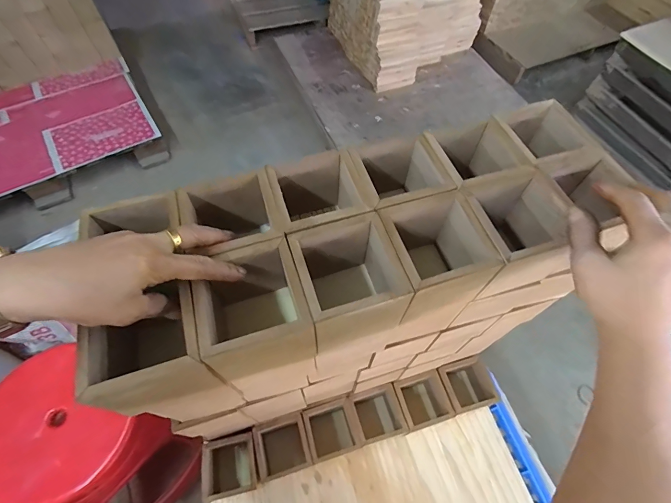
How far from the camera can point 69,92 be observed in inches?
65.76

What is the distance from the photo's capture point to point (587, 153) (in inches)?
15.46

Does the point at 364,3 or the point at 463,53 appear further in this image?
the point at 463,53

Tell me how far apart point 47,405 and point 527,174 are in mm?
899

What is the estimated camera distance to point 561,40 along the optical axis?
2.017 m

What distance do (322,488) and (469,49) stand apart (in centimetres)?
210.7

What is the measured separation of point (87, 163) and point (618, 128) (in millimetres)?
2344

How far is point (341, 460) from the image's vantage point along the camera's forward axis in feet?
2.320

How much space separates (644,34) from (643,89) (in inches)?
8.51

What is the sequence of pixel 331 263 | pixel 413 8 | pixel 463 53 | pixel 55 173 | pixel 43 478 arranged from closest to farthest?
1. pixel 331 263
2. pixel 43 478
3. pixel 55 173
4. pixel 413 8
5. pixel 463 53

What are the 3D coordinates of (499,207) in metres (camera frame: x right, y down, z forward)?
(0.184, -0.050, 0.413)

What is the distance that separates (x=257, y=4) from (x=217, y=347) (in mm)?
2495

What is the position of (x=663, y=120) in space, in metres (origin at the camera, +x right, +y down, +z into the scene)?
(1.381, -0.552, 1.547)

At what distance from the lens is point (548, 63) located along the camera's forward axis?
2026 mm

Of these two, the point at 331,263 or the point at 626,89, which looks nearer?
the point at 331,263

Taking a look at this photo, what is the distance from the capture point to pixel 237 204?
392 millimetres

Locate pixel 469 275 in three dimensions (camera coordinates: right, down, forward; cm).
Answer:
(11.8, 2.1, 32.3)

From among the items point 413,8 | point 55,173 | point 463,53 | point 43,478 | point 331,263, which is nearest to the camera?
point 331,263

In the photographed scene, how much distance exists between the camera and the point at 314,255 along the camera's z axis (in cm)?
35.8

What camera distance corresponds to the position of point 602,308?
0.258m

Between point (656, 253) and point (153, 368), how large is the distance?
14.40 inches

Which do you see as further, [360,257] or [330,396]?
[330,396]

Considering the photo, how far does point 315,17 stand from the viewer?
2.174 metres
